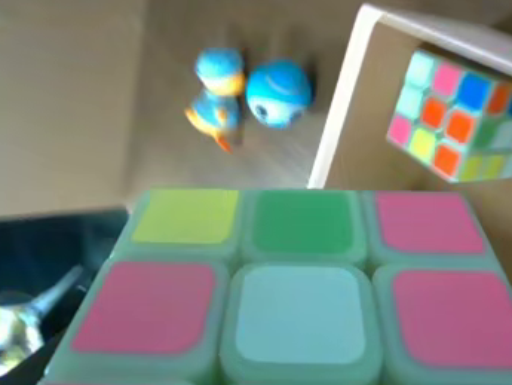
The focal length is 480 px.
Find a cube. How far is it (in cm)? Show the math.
Position in the image: (300, 341)
Edges: (224, 323), (378, 328)
Size in pixels = √((378 - 224)² + (328 - 323)²) = 154 px
Real size ≈ 2.1 cm
Distance = focal length × real size / size in pixels = 480 × 2.1 / 154 = 6.5 cm
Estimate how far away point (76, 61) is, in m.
0.845
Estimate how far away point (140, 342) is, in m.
0.063
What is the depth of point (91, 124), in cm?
90.3
